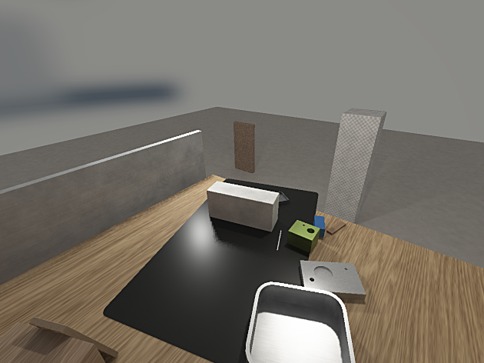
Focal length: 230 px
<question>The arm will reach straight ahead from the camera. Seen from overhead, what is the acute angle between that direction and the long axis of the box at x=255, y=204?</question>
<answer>66°.</answer>
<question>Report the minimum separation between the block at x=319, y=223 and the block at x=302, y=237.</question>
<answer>0.9 centimeters.</answer>
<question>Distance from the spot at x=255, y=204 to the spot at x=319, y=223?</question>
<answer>17.5 centimeters.</answer>
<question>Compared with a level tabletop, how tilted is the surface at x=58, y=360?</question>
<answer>0°.</answer>
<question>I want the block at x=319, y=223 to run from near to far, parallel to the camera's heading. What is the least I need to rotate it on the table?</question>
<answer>16°.</answer>
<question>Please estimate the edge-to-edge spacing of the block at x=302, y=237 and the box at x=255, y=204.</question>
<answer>5.2 centimeters.</answer>
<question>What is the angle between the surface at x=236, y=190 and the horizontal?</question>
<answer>0°.</answer>
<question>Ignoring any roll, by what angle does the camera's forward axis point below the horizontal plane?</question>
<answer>28°.</answer>
